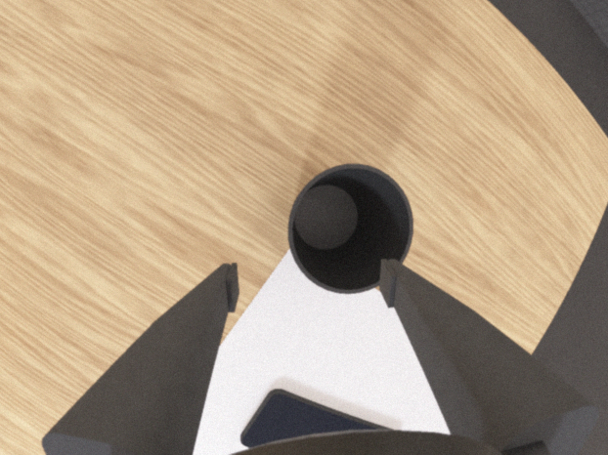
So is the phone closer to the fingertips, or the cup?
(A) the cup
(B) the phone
(A)
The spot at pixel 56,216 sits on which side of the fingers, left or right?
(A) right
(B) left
(B)
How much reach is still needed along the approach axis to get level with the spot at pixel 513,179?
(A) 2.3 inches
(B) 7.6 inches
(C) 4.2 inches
(B)
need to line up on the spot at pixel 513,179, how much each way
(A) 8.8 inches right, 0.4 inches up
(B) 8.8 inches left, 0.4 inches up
(A)
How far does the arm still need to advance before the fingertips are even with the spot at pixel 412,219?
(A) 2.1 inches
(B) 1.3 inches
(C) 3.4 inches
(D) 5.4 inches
(C)
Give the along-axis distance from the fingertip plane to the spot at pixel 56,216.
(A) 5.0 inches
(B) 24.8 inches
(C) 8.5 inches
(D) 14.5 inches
(A)
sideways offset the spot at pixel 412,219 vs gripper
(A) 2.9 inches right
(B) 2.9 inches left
(A)
